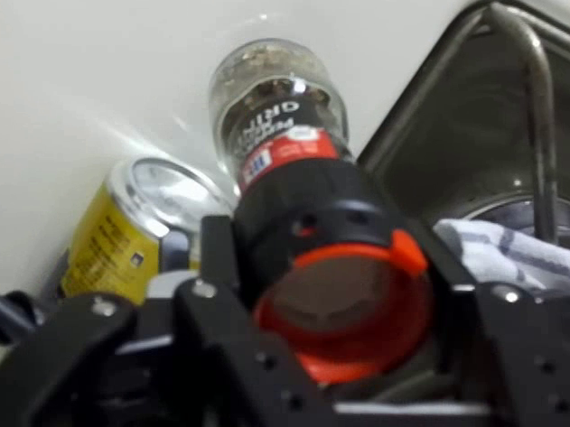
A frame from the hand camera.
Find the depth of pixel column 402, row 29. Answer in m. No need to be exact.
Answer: 0.26 m.
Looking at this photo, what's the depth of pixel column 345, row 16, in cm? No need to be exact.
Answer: 26 cm.
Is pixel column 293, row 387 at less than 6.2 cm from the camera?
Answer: No.
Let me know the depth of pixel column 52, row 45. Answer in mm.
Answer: 238 mm.
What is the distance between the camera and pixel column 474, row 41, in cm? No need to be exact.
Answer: 27 cm.
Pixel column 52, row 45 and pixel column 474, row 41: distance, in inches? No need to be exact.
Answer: 6 in.
